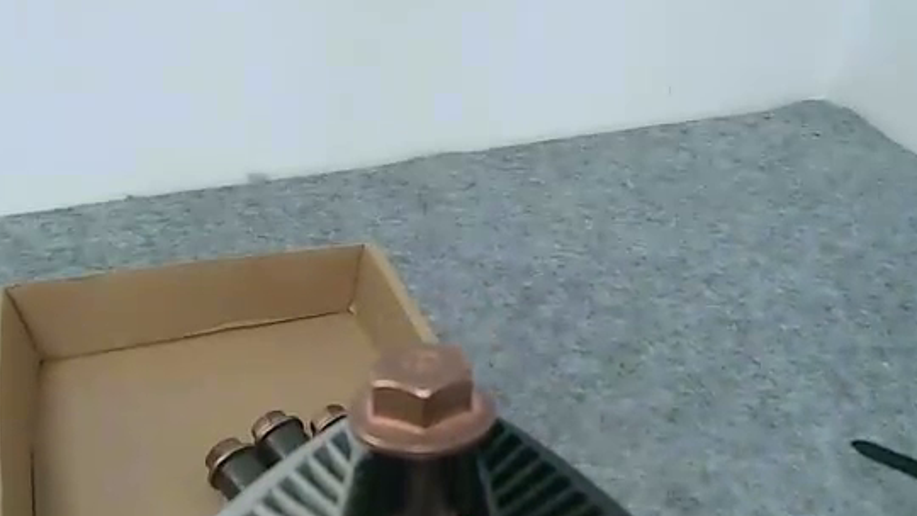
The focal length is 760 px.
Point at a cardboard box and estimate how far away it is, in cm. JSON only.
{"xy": [118, 374], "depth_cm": 30.3}
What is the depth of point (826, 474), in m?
0.320
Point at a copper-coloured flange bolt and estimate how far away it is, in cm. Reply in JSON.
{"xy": [235, 467], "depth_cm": 26.0}
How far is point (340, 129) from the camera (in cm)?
44.4
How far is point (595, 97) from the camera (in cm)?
54.0
